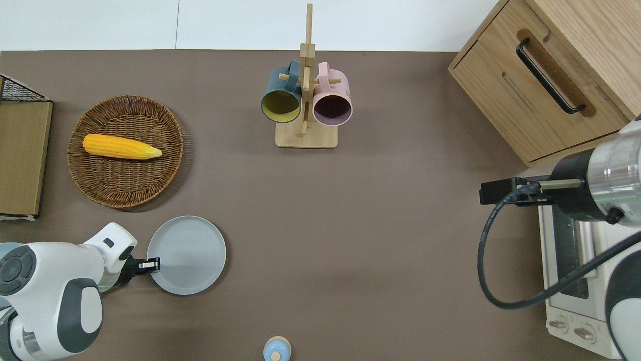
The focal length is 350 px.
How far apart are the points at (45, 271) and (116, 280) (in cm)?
17.1
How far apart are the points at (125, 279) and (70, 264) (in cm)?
15.8
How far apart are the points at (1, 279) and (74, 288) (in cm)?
8.6
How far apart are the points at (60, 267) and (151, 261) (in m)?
0.232
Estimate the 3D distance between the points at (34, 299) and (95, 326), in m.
0.096
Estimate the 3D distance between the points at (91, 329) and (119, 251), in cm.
13.8
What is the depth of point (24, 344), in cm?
49.1
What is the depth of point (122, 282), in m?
0.683
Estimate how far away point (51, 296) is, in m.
0.503
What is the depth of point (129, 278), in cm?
69.5
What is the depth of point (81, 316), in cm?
52.1
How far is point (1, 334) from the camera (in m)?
0.497
